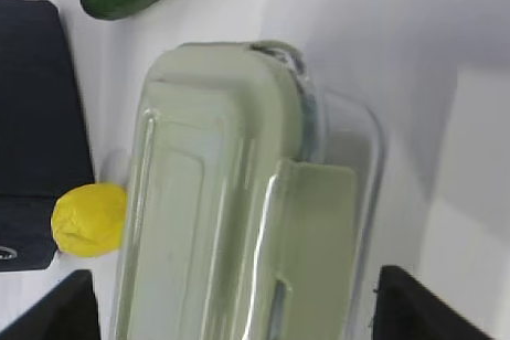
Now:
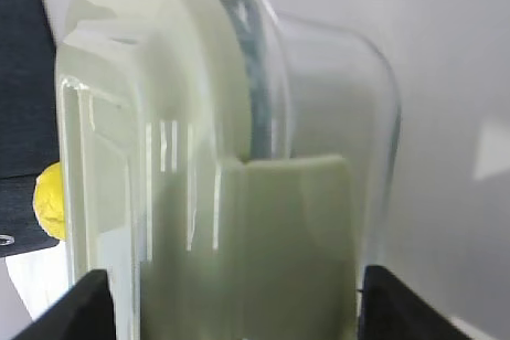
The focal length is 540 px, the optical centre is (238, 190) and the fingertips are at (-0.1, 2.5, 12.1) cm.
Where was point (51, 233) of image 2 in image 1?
[63, 248]
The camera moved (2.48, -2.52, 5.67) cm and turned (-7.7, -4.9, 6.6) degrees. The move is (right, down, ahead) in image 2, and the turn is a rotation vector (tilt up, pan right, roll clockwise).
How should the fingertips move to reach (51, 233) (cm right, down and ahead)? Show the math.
In image 1: (63, 248)
Lens distortion: small
Corrected for the turn = (63, 248) rotated by (7.7, 4.9, -6.6) degrees = (117, 191)
Parallax in x = 117 − 51 = 66 px
Pixels from centre = 117 − 238 = -121 px
Depth = (focal length × move right − pixels from centre × move ahead) / parallax = (540 × 2.48 − (-121) × 5.67) / 66 = (1339.2 − (-686.07)) / 66 = 2025.27 / 66 = 30.7 cm
Right of the camera = (x − centre x) × depth / focal length = (51 − 238) × 30.7 / 540 = -10.6 cm
Down from the camera = (y − centre y) × depth / focal length = (233 − 190) × 30.7 / 540 = 2.4 cm
Offset = (right, down, depth) − fingertips = (-10.6, 2.4, 30.7) − (-0.1, 2.5, 12.1) = (-10.5, -0.1, 18.6) cm
Between the fingers? no
